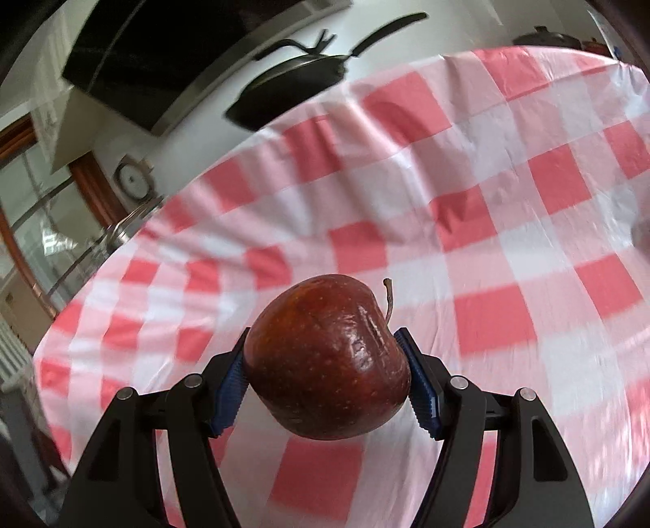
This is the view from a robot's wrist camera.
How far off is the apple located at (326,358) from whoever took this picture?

Around 7.3 cm.

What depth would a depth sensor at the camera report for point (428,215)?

Around 21.7 cm.

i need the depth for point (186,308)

Around 30.5 cm.

